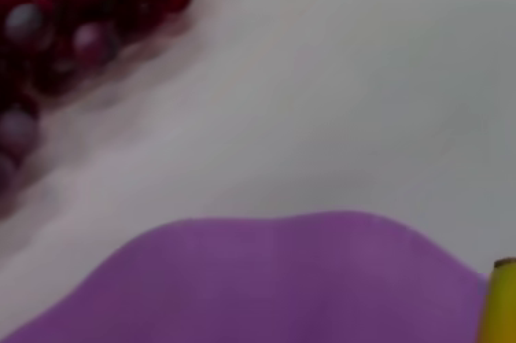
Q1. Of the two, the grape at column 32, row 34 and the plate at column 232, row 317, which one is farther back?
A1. the grape

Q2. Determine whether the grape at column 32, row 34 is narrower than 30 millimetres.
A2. yes

